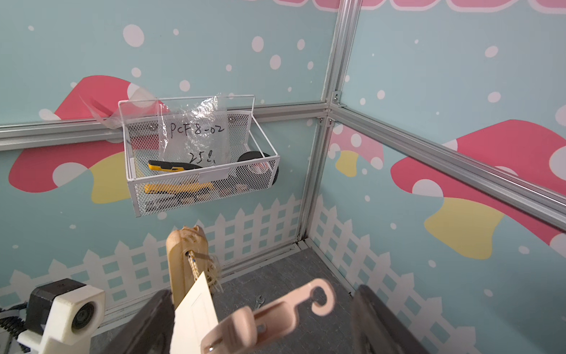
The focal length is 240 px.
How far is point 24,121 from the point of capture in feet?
1.106

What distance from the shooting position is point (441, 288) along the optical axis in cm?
52.4

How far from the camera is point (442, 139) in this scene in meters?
0.473

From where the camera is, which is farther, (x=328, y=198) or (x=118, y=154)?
(x=328, y=198)

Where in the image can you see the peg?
[266, 320]

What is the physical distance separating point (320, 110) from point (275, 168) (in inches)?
10.47

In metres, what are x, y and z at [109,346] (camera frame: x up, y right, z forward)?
(-0.047, -0.052, 0.068)

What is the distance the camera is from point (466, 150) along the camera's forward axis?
44.6cm

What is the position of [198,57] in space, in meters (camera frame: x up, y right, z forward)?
(0.211, -0.161, 0.439)

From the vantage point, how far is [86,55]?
345 mm

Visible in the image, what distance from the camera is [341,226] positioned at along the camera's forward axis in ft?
2.380

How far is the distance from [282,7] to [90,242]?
60.8 centimetres

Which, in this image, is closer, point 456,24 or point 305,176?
point 456,24

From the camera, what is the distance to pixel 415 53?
48.4 cm

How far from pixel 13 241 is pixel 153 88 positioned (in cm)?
36.9

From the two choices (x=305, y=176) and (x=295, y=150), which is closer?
(x=295, y=150)

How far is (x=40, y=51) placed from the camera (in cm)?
31.4

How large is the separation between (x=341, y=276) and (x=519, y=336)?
0.368 meters
